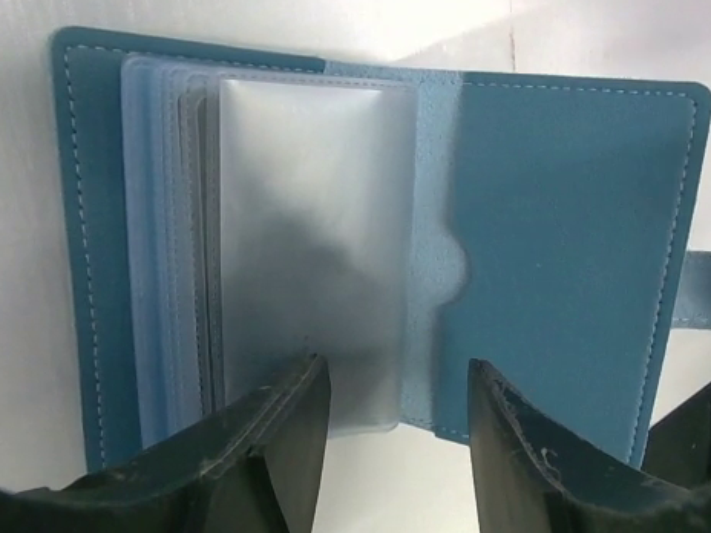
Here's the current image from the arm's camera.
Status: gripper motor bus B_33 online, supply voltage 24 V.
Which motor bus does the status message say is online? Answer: B_33
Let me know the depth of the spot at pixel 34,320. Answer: 131 mm
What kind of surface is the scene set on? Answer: A plain, pale surface
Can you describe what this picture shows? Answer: An open blue card holder with clear plastic sleeves lies on a pale surface, with two dark gripper fingers reaching in from the bottom of the view.
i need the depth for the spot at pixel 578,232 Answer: 146 mm
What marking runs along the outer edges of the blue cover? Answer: A line of light-coloured stitching runs along the edges.
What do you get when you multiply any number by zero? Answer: The result is always zero.
